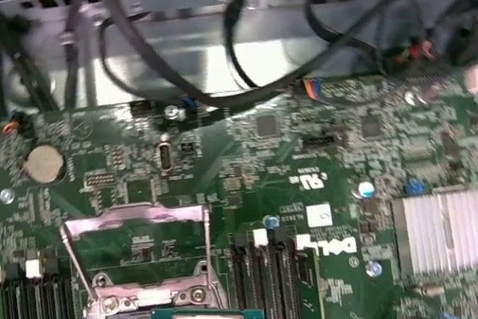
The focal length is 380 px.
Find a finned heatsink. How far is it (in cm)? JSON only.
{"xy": [442, 228], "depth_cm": 19.7}
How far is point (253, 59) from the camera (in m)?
0.224
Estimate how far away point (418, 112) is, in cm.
20.9
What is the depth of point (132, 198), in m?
0.206
